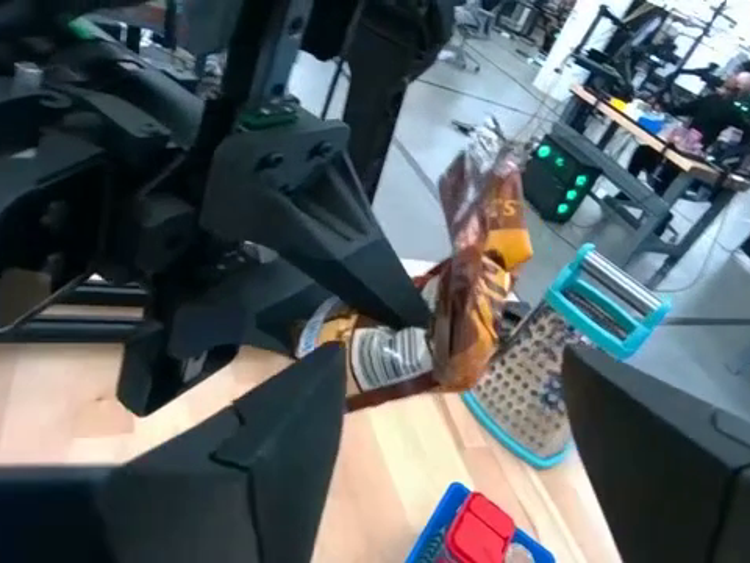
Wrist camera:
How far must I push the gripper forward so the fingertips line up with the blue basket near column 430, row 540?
226 mm
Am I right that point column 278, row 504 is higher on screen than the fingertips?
no
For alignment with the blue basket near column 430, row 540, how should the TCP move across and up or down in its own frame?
right 5 mm; down 298 mm
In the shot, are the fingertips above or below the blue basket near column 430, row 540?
above
